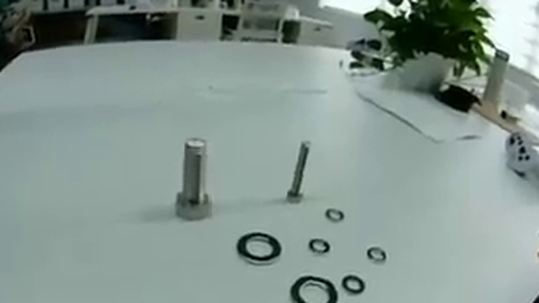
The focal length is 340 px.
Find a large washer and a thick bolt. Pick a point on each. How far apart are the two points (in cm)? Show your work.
Large washer: pixel (259, 247), depth ≈ 27.5 cm
Thick bolt: pixel (194, 180), depth ≈ 28.3 cm
Difference in the image plane ≈ 7.7 cm
Depth difference = 28.3 - 27.5 = 0.8 cm
Distance = √(difference in the image plane² + depth difference²) = √(7.7² + 0.8²) = 7.7 cm
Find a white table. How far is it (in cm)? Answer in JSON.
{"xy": [50, 199], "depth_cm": 30.1}
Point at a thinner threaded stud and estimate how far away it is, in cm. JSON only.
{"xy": [299, 170], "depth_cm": 32.0}
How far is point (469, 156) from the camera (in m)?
0.497
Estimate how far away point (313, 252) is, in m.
0.273
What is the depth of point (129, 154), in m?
0.387
